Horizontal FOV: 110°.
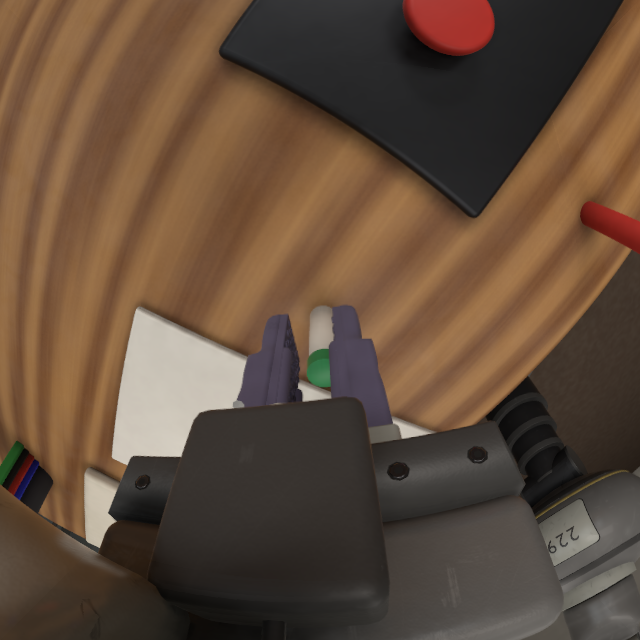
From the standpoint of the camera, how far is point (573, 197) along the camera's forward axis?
7.78 inches

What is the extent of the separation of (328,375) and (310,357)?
15mm

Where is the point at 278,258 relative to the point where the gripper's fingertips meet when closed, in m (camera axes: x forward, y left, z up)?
(0.068, 0.026, 0.050)

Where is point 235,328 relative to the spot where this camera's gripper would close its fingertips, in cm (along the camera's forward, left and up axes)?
(9.7, 6.4, 0.0)

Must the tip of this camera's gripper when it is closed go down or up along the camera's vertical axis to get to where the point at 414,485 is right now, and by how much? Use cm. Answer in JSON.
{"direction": "down", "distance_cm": 2.6}

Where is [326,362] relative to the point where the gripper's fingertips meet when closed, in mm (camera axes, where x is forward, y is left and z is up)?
(31, -6, -17)

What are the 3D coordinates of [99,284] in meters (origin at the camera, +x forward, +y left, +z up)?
(0.232, 0.182, 0.029)

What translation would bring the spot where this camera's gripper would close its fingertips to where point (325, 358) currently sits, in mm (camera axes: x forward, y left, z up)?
(31, -6, -15)

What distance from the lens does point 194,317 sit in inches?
9.82

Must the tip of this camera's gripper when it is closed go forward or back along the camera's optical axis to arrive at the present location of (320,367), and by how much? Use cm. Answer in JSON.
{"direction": "forward", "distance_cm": 3.1}

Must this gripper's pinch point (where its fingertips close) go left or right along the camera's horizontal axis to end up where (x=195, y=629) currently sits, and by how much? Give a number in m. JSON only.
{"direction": "left", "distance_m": 0.019}

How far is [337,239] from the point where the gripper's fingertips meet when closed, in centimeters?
8.9

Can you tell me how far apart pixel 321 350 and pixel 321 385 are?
0.85 inches

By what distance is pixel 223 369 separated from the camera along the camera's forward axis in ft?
0.87

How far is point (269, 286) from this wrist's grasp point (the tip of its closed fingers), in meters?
0.09

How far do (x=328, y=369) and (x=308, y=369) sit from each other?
0.039 feet

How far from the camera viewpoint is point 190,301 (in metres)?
0.24

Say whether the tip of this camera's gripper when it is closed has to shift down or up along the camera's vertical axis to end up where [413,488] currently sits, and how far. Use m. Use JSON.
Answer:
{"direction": "down", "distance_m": 0.027}

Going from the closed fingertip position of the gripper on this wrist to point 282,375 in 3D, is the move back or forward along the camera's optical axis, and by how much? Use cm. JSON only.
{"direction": "back", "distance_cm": 4.4}

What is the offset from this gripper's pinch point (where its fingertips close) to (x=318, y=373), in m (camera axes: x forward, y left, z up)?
(0.033, -0.002, -0.024)
